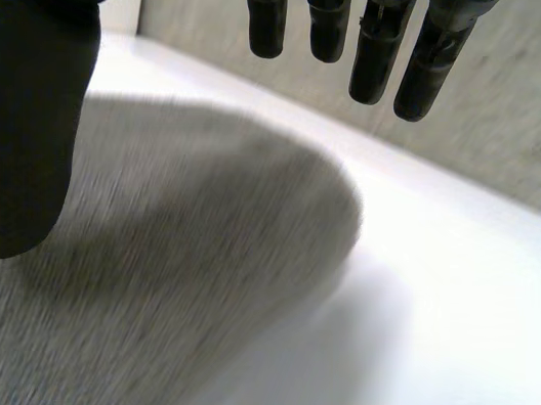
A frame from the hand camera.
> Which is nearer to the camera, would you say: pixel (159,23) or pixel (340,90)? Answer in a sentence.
That's pixel (340,90).
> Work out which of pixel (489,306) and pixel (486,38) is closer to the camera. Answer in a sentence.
The nearer one is pixel (489,306).
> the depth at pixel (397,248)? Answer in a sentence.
Its depth is about 338 mm.
